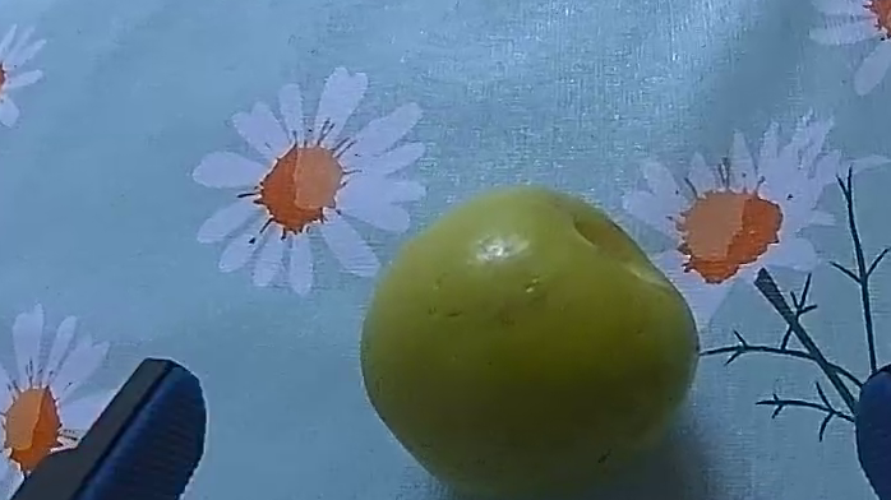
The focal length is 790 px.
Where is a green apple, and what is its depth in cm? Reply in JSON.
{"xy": [525, 352], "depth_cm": 10.6}
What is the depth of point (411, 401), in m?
0.114
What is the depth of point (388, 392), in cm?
11.7
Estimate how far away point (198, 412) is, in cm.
10.9
